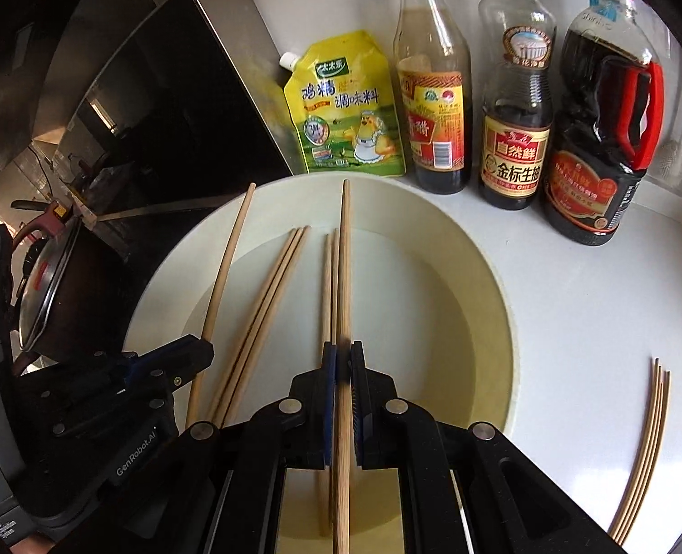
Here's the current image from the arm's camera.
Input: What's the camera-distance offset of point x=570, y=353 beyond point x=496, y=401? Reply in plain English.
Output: Estimated 4.7cm.
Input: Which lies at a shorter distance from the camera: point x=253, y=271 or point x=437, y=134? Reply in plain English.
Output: Point x=437, y=134, by the look of it.
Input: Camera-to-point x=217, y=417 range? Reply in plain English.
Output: 18.1cm.
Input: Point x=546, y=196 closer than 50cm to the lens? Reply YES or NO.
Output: YES.
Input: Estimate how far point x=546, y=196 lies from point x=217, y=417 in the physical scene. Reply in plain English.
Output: roughly 35.7cm
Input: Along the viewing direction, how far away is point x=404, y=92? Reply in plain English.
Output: It's about 20.1cm away.
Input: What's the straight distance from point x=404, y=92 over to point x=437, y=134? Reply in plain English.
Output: Close to 4.7cm.
